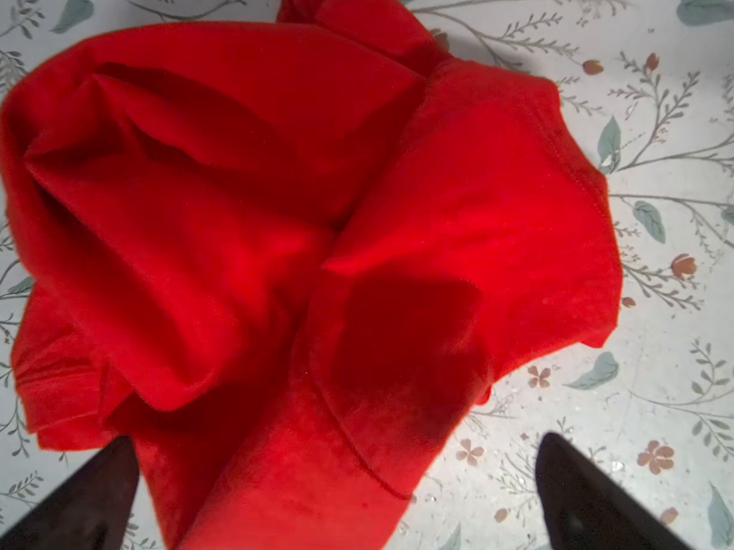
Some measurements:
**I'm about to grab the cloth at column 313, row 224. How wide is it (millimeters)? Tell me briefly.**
The cloth at column 313, row 224 measures 275 millimeters across.

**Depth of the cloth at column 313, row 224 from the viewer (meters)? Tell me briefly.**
The distance between the lens and the cloth at column 313, row 224 is 0.183 meters.

